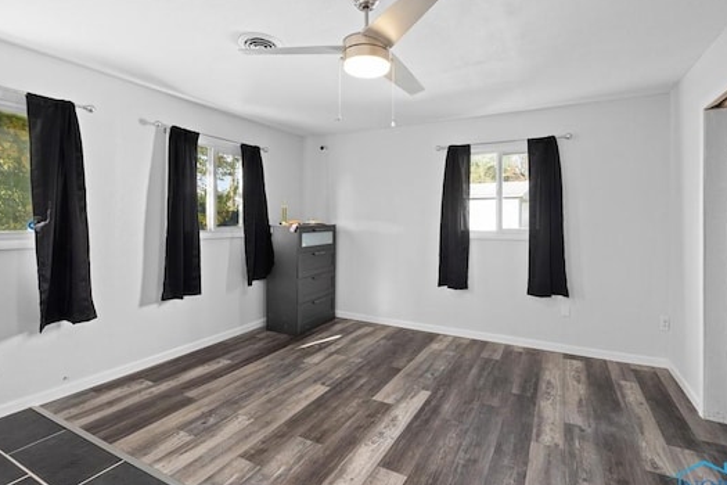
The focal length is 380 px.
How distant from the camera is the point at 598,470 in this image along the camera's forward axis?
189cm

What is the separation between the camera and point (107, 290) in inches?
119

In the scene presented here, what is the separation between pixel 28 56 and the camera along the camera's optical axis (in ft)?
8.36

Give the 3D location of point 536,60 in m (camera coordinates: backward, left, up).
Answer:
(-2.50, -1.20, 1.25)

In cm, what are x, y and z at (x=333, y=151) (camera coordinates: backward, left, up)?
(-487, 38, 118)

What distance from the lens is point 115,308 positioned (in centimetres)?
310

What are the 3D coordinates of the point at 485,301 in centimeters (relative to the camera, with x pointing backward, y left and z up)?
(-396, -130, -62)

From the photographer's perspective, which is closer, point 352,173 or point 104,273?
point 104,273

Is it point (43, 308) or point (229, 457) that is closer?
point (229, 457)

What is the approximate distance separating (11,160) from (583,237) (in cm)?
451

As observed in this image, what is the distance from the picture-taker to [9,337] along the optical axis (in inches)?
101

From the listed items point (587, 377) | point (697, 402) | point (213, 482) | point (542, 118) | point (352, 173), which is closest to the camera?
point (213, 482)

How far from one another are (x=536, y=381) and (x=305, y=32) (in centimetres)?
298

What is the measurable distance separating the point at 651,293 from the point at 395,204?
265 cm

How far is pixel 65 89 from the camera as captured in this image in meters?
2.74

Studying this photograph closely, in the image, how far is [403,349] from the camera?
12.2 ft

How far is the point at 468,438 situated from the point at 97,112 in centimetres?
344

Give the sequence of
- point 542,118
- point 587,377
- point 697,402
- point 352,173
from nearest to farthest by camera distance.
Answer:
1. point 697,402
2. point 587,377
3. point 542,118
4. point 352,173

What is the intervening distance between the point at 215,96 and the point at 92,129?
38.6 inches

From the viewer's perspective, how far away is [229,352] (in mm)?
3663

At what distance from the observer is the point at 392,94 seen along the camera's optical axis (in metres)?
3.28

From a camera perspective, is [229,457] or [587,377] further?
[587,377]

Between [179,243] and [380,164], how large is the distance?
2361 millimetres
